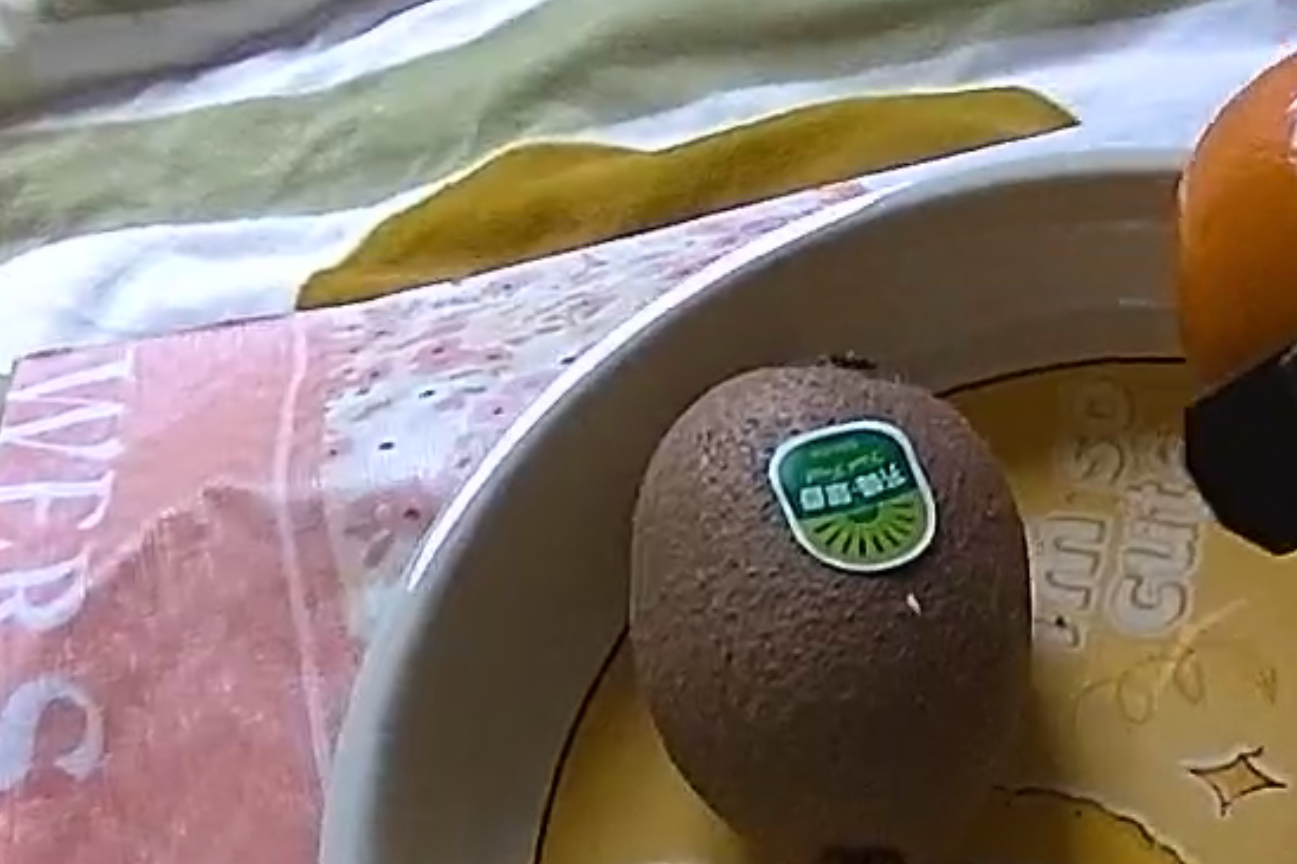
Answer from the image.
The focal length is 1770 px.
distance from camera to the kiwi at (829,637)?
7.9 inches.
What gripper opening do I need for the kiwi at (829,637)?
1.9 inches.
